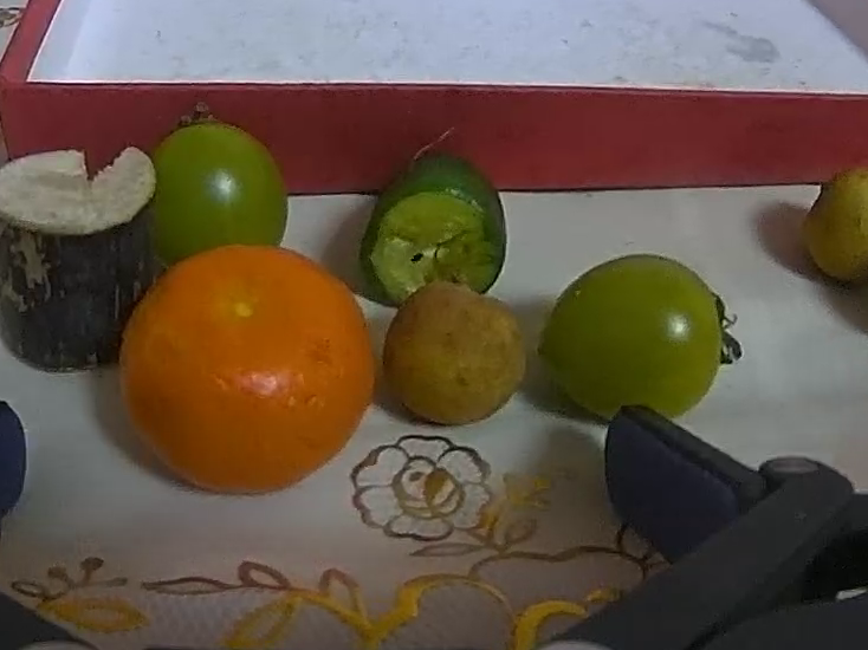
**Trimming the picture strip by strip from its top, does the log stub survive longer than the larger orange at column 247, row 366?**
No.

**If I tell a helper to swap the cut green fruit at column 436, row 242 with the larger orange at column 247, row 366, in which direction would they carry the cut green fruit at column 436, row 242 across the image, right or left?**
Left.

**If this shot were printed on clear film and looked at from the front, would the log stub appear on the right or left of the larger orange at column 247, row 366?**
Left.

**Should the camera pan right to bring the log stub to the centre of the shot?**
No.

